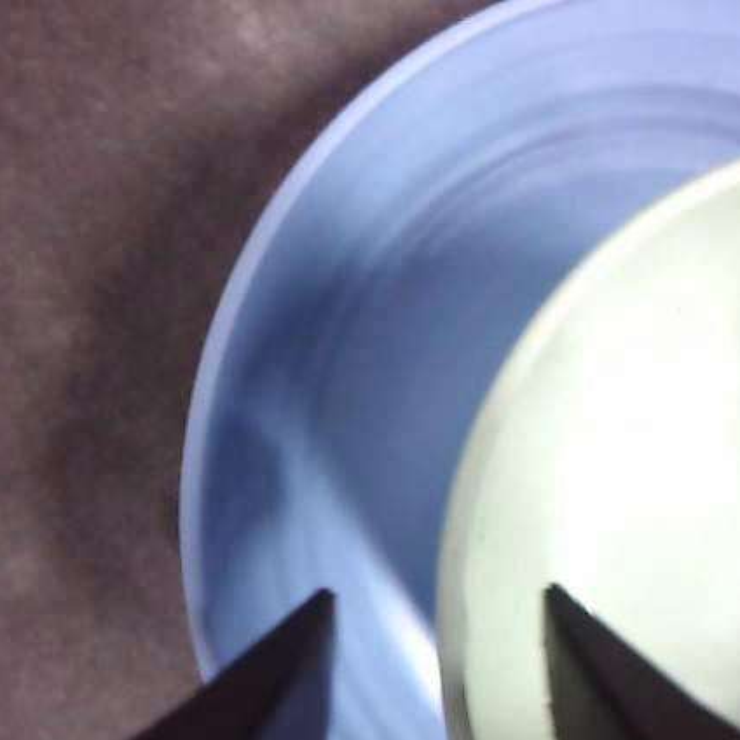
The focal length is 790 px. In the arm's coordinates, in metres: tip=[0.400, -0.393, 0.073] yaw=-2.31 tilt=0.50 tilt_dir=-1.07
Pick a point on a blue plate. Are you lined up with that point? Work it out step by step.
Blue plate: pixel (407, 248)
Where the gripper would land: (448, 610)
Gap right in the picture ≈ -0.003 m
Gap up in the picture ≈ 0.068 m
Picture right, in the arm's axes = (cos(yaw), sin(yaw)) = (cos(-2.31), sin(-2.31)) = (-0.674, -0.739)
Picture up, in the arm's axes = (-sin(yaw), cos(yaw)) = (0.739, -0.674)
Move = gap right · picture right + gap up · picture up = -0.003 · (-0.674, -0.739) + 0.068 · (0.739, -0.674) = (0.052, -0.044) m
New position = tip + move = (0.400, -0.393) + (0.052, -0.044) = (0.452, -0.437) m
Distance to move = √(0.052² + (-0.044)²) = 0.068 m
Lined up (within 0.02 m)? 0.068 ≥ 0.02, so no
